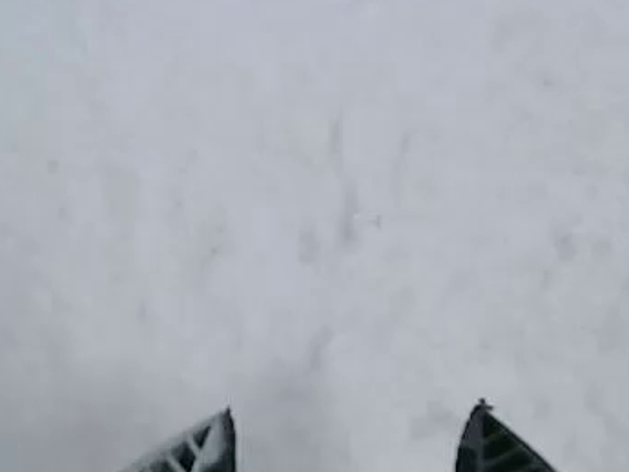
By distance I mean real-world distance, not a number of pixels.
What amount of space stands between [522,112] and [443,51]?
22 mm

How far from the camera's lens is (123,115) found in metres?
0.185

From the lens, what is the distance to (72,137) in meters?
0.184

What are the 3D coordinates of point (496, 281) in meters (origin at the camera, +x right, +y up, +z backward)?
(0.036, -0.009, -0.166)

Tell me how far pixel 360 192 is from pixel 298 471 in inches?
2.31

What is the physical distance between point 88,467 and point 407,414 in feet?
0.203

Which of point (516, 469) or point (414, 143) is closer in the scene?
point (516, 469)

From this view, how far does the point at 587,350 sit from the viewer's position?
16.0 centimetres

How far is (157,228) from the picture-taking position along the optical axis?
0.174 meters

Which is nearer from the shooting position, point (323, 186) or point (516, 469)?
point (516, 469)

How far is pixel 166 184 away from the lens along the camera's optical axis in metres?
0.178

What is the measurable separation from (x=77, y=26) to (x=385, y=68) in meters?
0.073

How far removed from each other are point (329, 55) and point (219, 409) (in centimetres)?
8.3

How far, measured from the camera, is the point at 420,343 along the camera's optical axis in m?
0.162

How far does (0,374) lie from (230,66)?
0.275 ft

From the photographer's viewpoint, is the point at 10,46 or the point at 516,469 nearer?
the point at 516,469

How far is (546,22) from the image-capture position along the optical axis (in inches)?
7.47

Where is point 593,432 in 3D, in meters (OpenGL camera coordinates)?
(0.051, -0.036, -0.154)

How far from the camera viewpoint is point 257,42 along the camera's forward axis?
0.191 m

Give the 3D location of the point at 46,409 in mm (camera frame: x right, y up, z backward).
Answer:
(-53, -34, -160)

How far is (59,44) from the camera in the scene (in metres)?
0.194
